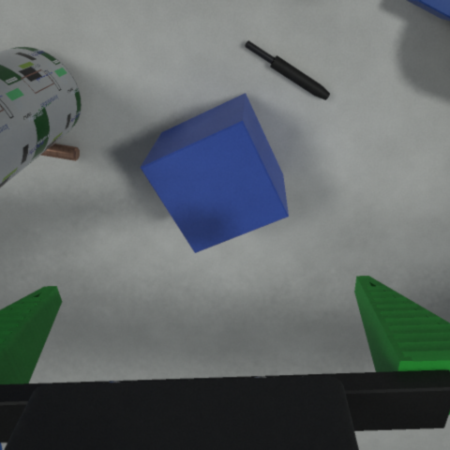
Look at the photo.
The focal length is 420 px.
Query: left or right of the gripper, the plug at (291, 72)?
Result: Pretty sure it's right.
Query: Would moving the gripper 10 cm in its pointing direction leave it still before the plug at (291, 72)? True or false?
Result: true
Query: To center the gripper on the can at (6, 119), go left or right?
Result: Left, judging by the image.
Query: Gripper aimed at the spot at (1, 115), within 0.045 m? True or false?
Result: false
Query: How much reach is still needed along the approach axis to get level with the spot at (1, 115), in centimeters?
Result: Approximately 6.1 cm.
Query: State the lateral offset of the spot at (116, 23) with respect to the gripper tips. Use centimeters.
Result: 5.7 cm to the left, more or less.
